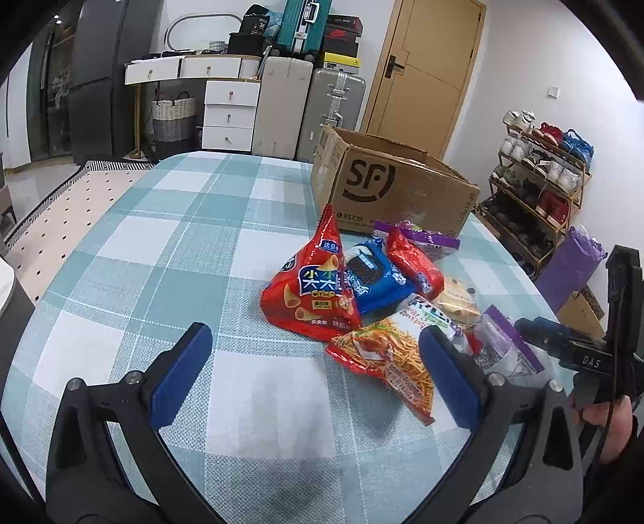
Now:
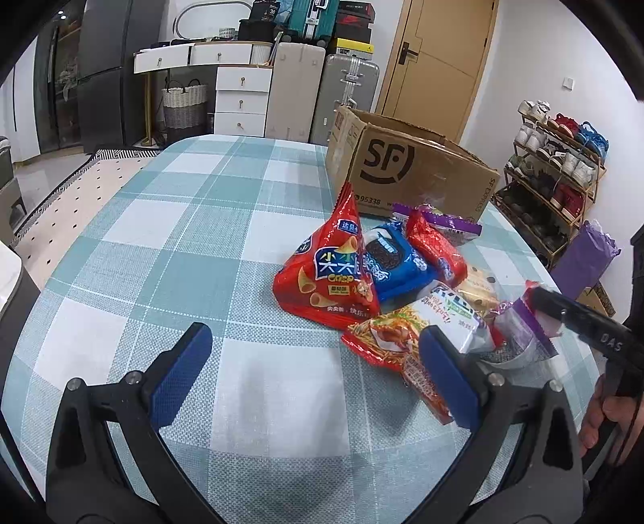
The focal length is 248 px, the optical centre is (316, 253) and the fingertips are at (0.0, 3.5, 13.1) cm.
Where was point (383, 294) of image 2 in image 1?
[364, 307]
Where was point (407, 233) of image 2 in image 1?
[387, 249]
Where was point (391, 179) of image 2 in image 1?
[372, 197]
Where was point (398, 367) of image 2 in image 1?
[380, 374]
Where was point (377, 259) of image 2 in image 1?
[358, 275]
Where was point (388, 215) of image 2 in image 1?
[370, 232]
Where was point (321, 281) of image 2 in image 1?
[305, 296]
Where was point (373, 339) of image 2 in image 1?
[355, 350]
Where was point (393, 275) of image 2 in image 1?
[373, 289]
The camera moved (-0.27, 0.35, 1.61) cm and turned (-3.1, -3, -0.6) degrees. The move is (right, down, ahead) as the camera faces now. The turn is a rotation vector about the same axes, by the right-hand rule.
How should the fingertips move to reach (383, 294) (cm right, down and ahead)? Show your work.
Match in image 1: (364, 307)
Lens distortion: small
With the camera's turn undone = (364, 307) rotated by (3.1, 3, 0.6) degrees = (377, 294)
Parallax in x = 377 − 383 = -6 px, too small to triangulate
Estimated depth ≈ 22.3 cm
Right of the camera ≈ 6.2 cm
Down from the camera ≈ 3.8 cm
Offset = (right, down, depth) − fingertips = (6.2, 3.8, 22.3) − (0.0, 3.5, 13.1) = (6.2, 0.3, 9.2) cm
Between the fingers? no
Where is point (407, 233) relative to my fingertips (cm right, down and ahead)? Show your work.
Match in image 1: (387, 249)
Lens distortion: small
With the camera's turn undone = (387, 249) rotated by (3.1, 3, 0.6) degrees = (402, 236)
Parallax in x = 402 − 407 = -5 px, too small to triangulate
Estimated depth ≈ 24.7 cm
Right of the camera ≈ 9.5 cm
Down from the camera ≈ -2.2 cm
Offset = (right, down, depth) − fingertips = (9.5, -2.2, 24.7) − (0.0, 3.5, 13.1) = (9.5, -5.7, 11.6) cm
Between the fingers? no
